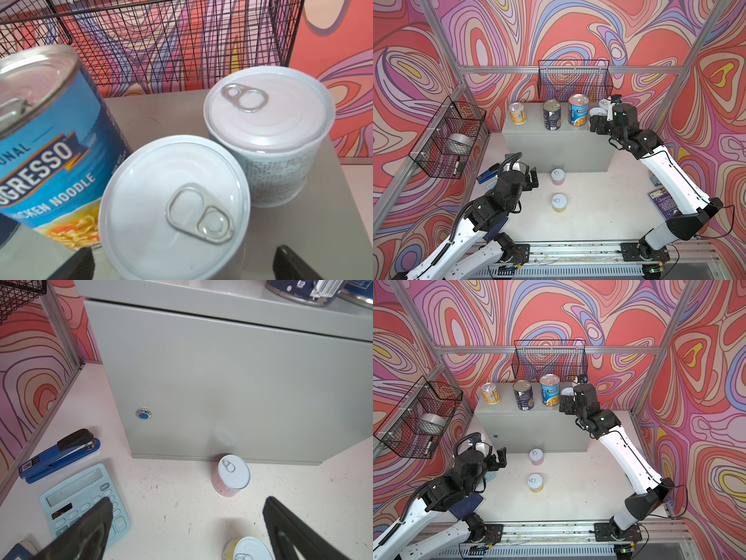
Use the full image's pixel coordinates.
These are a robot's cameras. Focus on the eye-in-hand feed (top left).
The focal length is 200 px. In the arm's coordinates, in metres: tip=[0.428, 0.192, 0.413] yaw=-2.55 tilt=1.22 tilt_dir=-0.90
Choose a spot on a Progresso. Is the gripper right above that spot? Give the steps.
Progresso: pixel (32, 165)
Spot straight below the gripper: (181, 257)
Gap right in the image ≈ -0.057 m
Gap up in the image ≈ 0.026 m
Image right, in the arm's axes = (cos(yaw), sin(yaw)) = (cos(-2.55), sin(-2.55)) = (-0.830, -0.558)
Image up, in the arm's axes = (-sin(yaw), cos(yaw)) = (0.558, -0.830)
Move = gap right · image right + gap up · image up = -0.057 · (-0.830, -0.558) + 0.026 · (0.558, -0.830) = (0.062, 0.010) m
New position = tip + move = (0.428, 0.192) + (0.062, 0.010) = (0.490, 0.202) m
Length of the move = √(0.062² + 0.010²) = 0.063 m
Lined up (within 0.02 m)? 0.063 ≥ 0.02, so no
